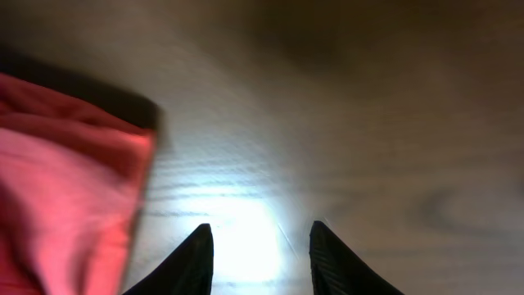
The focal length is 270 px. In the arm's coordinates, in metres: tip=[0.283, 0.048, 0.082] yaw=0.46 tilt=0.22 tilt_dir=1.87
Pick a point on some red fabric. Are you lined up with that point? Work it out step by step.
Red fabric: at (75, 152)
Where the gripper would land: (255, 167)
Error right in the image ≈ -0.110 m
Error up in the image ≈ 0.015 m
Image right, in the arm's axes = (cos(yaw), sin(yaw)) = (cos(0.46), sin(0.46)) = (0.896, 0.444)
Image up, in the arm's axes = (-sin(yaw), cos(yaw)) = (-0.444, 0.896)
Move = error right * image right + error up * image up = -0.110 * (0.896, 0.444) + 0.015 * (-0.444, 0.896) = (-0.105, -0.035) m
Goal = tip + move = (0.283, 0.048) + (-0.105, -0.035) = (0.178, 0.013) m
Distance to move = sqrt((-0.105)^2 + (-0.035)^2) = 0.111 m
Lined up (within 0.02 m)? 0.111 >= 0.02, so no
